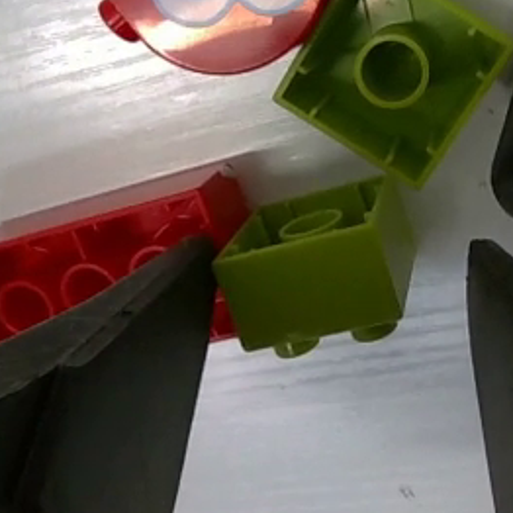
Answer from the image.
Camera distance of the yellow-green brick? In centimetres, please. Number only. 13.9
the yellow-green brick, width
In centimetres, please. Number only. 3.9
